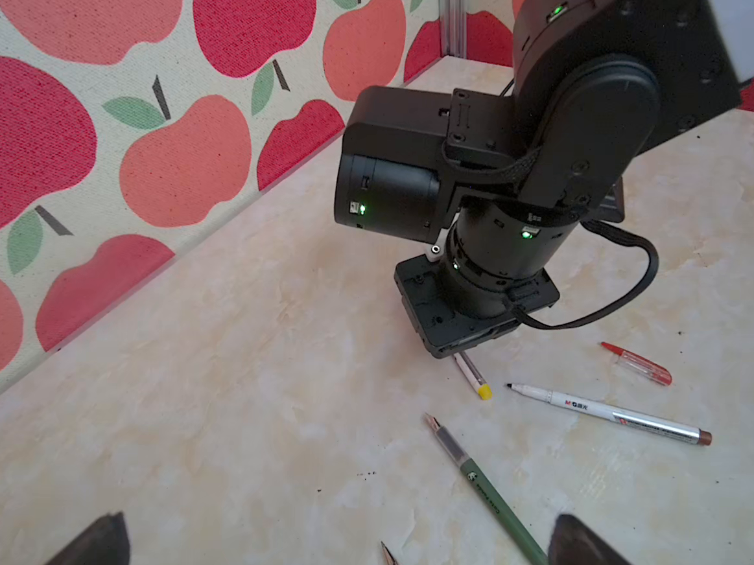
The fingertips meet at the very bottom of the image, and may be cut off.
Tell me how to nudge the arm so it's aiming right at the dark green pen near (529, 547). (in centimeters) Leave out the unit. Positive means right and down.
[12.7, 18.0]
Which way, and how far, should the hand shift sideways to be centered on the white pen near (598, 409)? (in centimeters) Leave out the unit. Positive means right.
20.1
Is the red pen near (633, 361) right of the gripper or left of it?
right
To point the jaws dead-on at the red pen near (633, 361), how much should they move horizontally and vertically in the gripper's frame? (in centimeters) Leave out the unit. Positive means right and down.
[24.1, 11.9]
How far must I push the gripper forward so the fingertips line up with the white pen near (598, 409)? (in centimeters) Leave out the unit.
19.1
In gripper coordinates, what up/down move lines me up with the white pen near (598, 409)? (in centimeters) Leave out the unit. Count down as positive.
13.8
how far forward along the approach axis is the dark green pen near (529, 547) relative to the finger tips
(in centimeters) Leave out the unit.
11.8
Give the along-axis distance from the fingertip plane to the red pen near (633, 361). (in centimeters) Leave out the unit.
22.2
